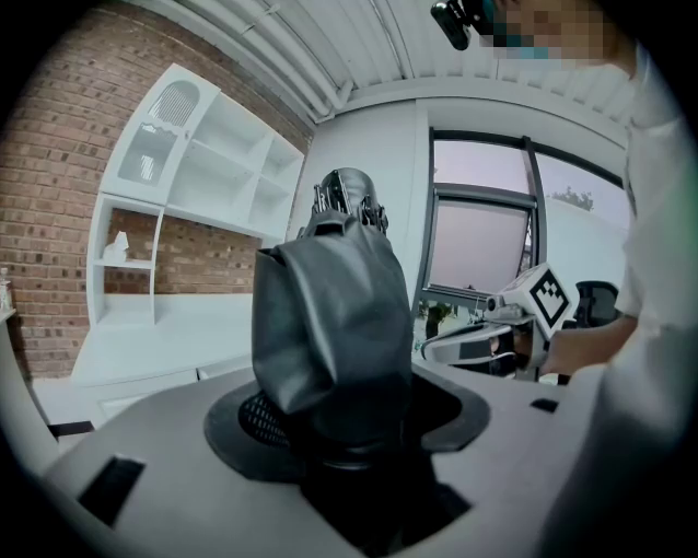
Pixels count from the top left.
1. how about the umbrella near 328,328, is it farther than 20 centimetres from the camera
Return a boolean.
false
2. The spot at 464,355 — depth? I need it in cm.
16.1
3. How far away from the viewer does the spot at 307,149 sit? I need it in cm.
155.1
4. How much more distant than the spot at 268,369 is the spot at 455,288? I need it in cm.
105.2
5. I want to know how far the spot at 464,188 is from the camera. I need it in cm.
111.5
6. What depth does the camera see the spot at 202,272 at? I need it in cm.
90.8
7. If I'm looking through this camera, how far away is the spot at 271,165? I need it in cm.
112.4
